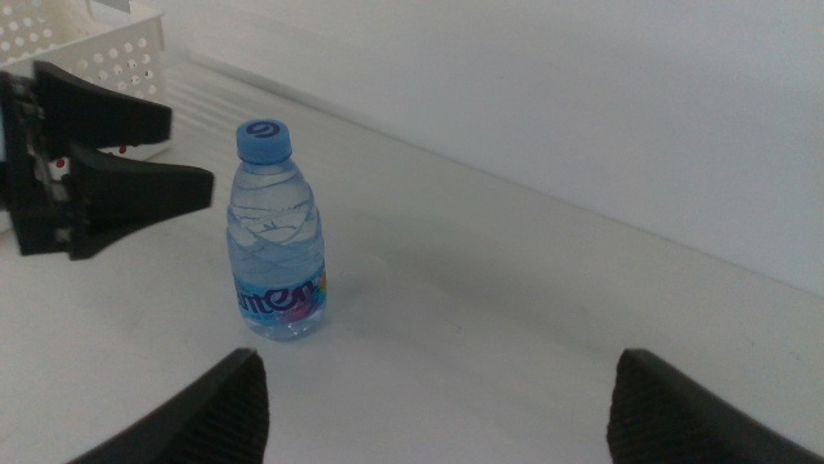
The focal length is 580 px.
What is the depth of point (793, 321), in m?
0.470
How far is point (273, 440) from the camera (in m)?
0.379
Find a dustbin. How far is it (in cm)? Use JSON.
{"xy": [97, 45], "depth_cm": 50.3}
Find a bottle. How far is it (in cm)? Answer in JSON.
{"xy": [277, 245], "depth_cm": 38.0}
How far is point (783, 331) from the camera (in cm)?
46.1
